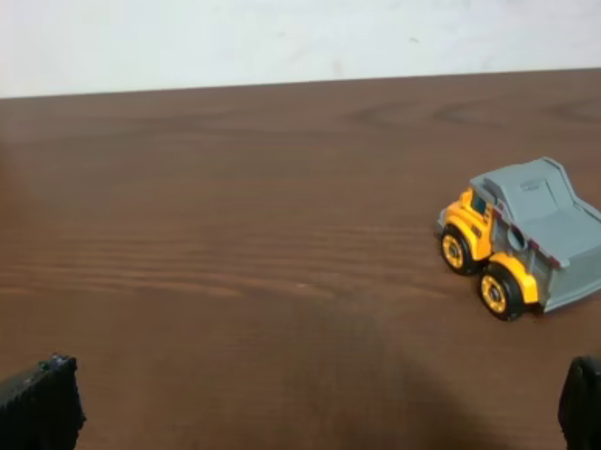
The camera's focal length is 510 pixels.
What's the truck's width (metres)? Just the number. 0.090
the depth at the truck (metres)? Just the number. 0.266
